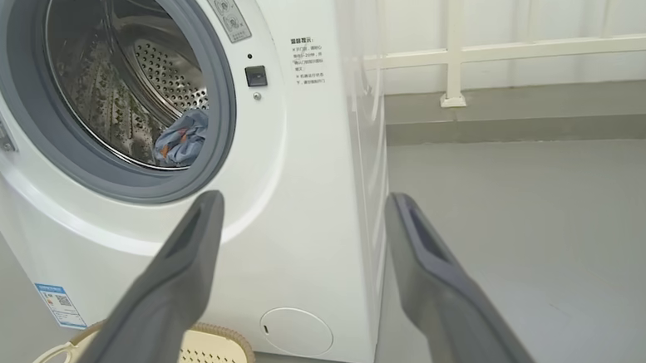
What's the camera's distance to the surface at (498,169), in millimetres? 1112 millimetres.
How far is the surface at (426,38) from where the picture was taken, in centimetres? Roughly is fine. 131 centimetres.
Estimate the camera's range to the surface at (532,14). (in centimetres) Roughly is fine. 120 centimetres.
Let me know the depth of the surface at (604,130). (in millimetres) 1159 millimetres.
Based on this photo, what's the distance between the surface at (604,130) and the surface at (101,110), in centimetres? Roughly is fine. 127 centimetres.
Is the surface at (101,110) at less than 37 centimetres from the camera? No.
